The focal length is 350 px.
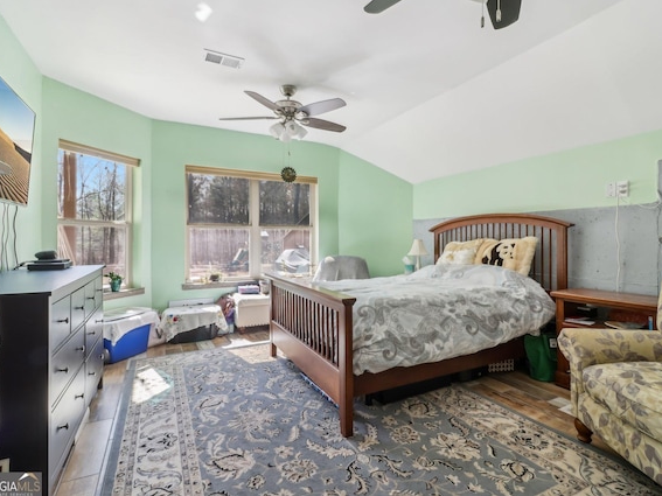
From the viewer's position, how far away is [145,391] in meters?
2.72

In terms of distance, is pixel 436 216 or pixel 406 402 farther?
pixel 436 216

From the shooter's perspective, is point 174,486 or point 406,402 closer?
point 174,486

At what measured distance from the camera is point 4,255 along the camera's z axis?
7.79 feet

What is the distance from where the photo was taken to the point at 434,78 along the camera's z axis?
3.00 m

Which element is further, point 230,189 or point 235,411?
point 230,189

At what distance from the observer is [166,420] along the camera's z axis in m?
2.26

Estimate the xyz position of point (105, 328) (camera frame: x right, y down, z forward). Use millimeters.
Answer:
(-2135, 764, 3343)

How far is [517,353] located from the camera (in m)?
2.89

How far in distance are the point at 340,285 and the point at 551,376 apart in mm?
1884

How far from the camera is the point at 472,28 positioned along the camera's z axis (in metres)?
2.26

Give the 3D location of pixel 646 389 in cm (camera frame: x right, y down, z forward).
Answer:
(140, 63, 150)

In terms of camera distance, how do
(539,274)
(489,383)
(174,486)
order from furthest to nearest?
(539,274), (489,383), (174,486)

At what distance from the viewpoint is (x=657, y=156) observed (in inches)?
99.1

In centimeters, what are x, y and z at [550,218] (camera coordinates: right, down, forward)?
(204, -27, 316)

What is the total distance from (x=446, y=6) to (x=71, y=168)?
12.4ft

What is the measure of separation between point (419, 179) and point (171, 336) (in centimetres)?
373

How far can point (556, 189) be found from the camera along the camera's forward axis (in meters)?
3.21

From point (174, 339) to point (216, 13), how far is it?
10.7ft

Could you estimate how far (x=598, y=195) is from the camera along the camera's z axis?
2.89 meters

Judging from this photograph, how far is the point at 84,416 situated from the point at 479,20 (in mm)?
3515

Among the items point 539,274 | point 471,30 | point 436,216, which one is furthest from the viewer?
point 436,216

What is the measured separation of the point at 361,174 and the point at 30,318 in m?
4.47
